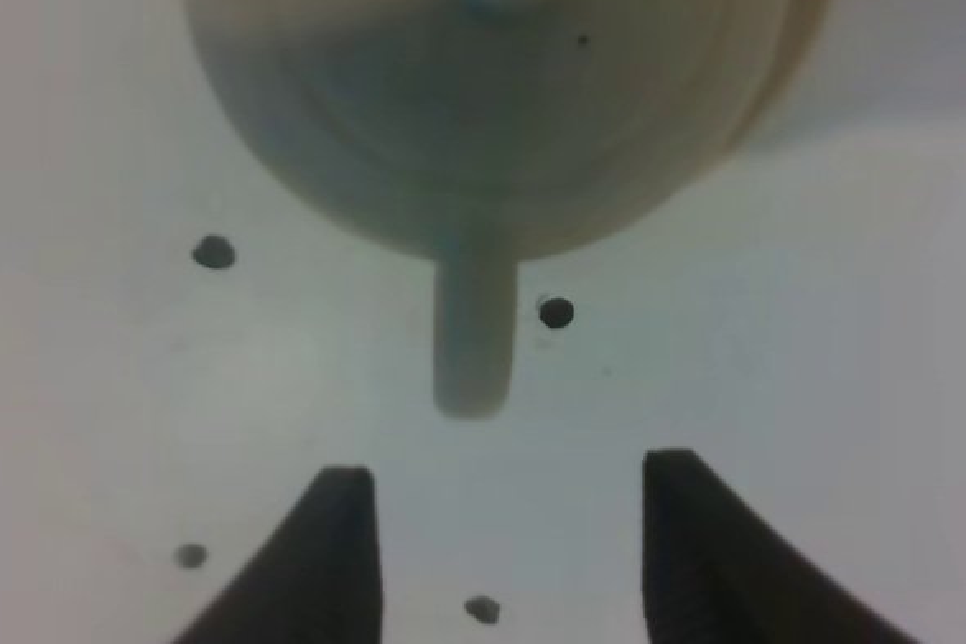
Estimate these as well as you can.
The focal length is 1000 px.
1. What two moves in the plane at right angles to the fingers would put the TCP in line with the disc at column 815, row 2?
3 inches right and 2 inches up, roughly.
2. How much approach distance remains between the fingertips and the disc at column 815, row 2?
The disc at column 815, row 2: 4 inches.
3. For pointing straight at the knobbed teapot at column 492, row 70, is the needed shift up or down in the camera frame?
The gripper should go up.
